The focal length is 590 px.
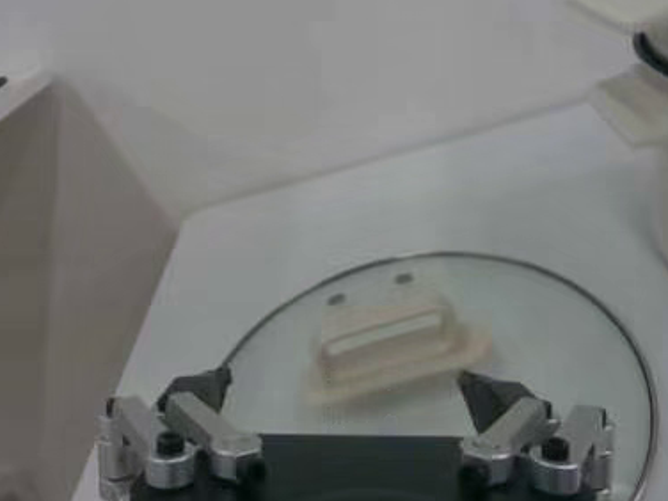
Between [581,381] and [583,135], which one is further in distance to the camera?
[583,135]

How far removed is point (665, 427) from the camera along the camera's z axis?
303mm

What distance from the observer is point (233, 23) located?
585mm

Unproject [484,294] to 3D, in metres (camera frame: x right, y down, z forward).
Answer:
(0.107, 0.031, 0.422)

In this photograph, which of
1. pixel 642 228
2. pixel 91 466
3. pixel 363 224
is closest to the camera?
pixel 91 466

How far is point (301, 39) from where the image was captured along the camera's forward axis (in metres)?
0.594

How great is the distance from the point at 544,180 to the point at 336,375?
28.4 centimetres

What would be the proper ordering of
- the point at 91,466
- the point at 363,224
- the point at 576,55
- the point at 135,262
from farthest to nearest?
the point at 135,262 → the point at 576,55 → the point at 363,224 → the point at 91,466

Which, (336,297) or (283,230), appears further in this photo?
(283,230)

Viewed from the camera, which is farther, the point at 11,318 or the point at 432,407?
the point at 11,318

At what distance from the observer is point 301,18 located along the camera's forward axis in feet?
1.909

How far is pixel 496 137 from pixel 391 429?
36.9 cm

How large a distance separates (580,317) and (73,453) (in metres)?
0.863

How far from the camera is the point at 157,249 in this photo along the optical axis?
0.733 meters

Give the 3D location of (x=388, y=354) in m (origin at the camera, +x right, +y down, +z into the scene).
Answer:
(0.032, 0.062, 0.352)

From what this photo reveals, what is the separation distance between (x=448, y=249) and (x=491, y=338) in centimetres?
11.1

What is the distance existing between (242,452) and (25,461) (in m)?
0.989

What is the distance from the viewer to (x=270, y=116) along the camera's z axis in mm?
638

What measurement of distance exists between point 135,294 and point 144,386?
0.344 m

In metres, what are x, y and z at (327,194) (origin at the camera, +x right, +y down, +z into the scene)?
(-0.007, -0.059, 0.620)

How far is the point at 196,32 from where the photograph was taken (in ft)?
1.935

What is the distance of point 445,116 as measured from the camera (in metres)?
0.636

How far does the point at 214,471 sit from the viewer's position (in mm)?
151
